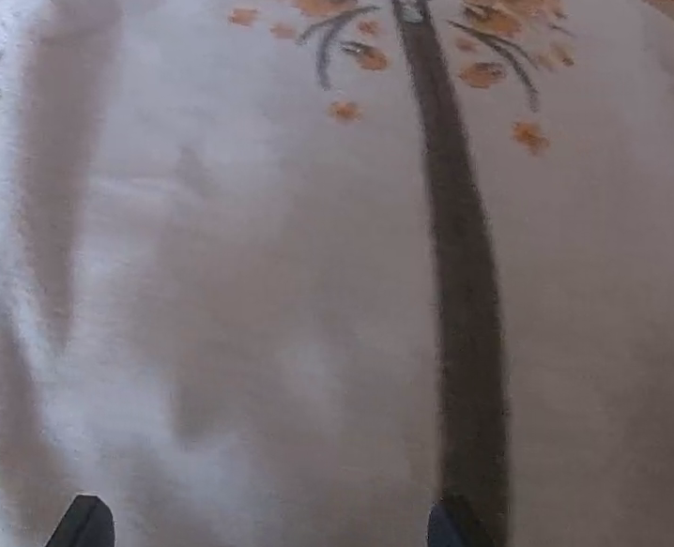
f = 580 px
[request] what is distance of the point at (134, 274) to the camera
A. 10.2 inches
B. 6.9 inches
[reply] B.
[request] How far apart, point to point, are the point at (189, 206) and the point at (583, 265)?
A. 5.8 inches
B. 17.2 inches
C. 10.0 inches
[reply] A.
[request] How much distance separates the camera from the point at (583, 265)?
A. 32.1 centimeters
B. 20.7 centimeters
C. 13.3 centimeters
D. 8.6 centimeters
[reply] B.
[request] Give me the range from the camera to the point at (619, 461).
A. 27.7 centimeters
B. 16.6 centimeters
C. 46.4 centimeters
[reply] B.
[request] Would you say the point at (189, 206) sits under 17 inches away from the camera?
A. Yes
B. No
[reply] A.
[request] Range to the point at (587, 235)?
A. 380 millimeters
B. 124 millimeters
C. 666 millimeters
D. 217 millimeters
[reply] D.
